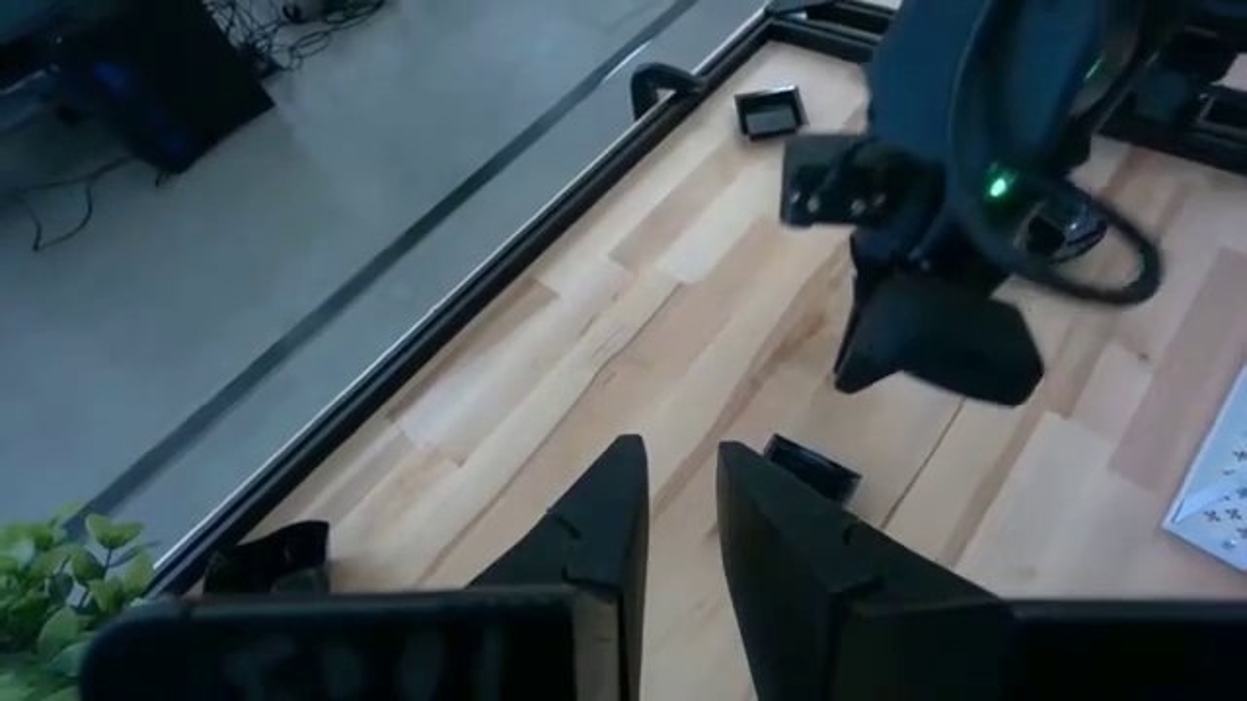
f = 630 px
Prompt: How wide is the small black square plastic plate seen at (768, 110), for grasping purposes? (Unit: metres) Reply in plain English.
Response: A gripper closing on the small black square plastic plate seen at (768, 110) needs an opening of about 0.061 metres.

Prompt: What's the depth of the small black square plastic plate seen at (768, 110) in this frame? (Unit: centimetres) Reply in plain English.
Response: Along the camera's viewing axis, the small black square plastic plate seen at (768, 110) is 61.5 centimetres out.

